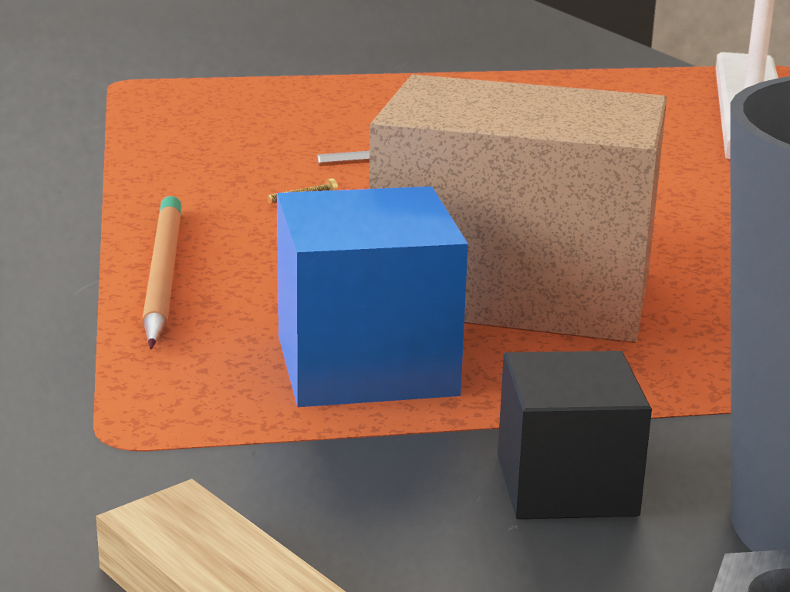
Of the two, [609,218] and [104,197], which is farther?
[104,197]

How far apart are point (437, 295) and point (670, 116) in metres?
0.330

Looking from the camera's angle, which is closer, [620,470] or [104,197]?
[620,470]

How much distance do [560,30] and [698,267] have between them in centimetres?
37.5

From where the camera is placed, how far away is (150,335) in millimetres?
458

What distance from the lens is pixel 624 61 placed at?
813mm

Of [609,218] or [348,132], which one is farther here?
[348,132]

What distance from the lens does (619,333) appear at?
1.551 feet

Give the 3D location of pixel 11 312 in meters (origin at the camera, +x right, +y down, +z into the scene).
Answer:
(-0.130, 0.006, 0.485)

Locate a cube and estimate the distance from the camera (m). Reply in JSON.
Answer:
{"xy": [572, 435], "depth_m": 0.365}

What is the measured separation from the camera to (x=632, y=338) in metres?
0.472

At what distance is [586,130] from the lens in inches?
18.09

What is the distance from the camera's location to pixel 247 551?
1.091 feet

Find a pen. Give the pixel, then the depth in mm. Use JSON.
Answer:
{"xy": [162, 270], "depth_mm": 500}

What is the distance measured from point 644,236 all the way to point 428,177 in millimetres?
72

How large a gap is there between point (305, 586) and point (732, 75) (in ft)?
1.630

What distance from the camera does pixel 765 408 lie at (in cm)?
34.2

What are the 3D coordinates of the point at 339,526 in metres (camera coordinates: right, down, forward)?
(-0.014, 0.060, 0.370)

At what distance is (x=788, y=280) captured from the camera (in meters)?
0.321
